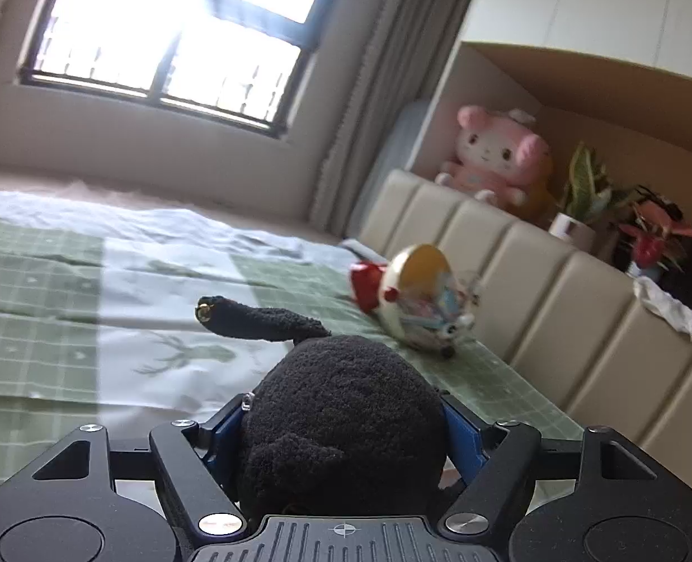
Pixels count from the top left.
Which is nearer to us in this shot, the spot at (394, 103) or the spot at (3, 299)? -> The spot at (3, 299).
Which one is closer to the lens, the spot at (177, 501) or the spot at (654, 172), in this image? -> The spot at (177, 501).
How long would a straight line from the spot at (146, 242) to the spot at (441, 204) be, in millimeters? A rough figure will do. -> 811 millimetres.
